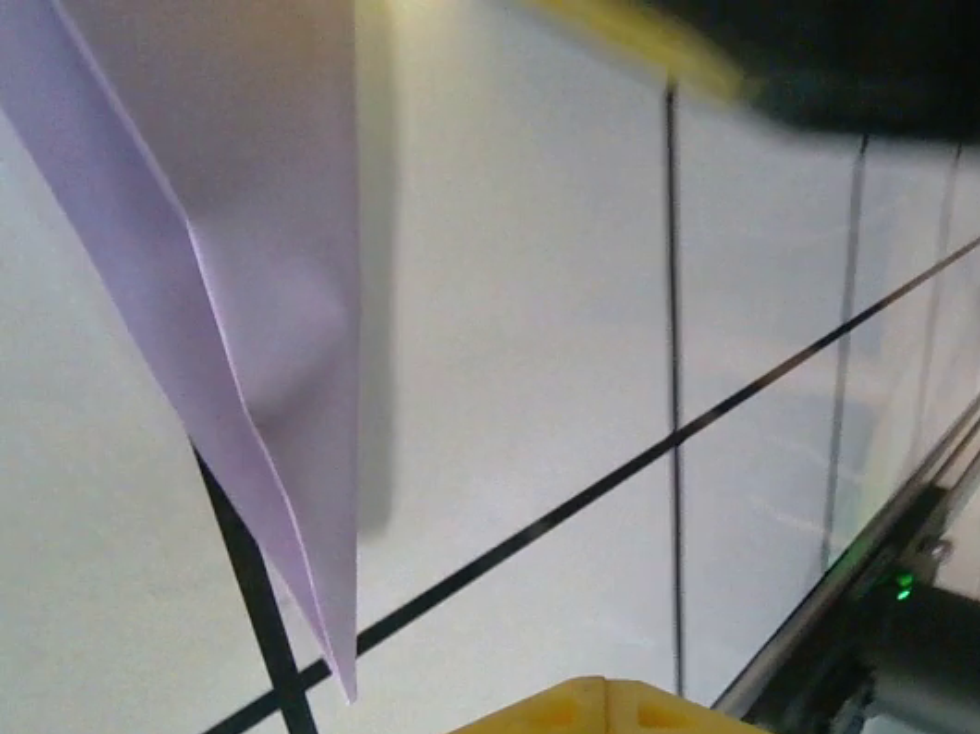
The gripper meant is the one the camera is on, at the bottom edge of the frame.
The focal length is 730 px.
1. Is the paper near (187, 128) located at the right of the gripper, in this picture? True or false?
false
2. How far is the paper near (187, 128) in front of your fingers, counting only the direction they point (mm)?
17
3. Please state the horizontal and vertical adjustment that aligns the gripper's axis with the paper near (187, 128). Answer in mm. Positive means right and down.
(-45, -68)
